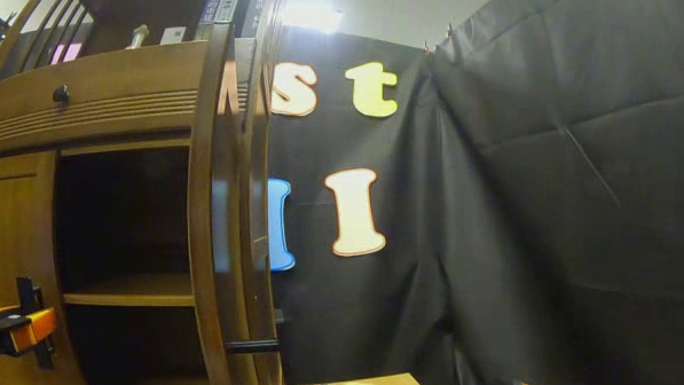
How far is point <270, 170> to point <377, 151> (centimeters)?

~41.1 cm.

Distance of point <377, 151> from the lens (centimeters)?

~139.8 cm.

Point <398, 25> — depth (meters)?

~1.686 m.

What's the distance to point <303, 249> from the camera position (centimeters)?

~125.3 cm.

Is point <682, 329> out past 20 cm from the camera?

Yep.

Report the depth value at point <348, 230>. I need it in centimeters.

~128.5 cm.

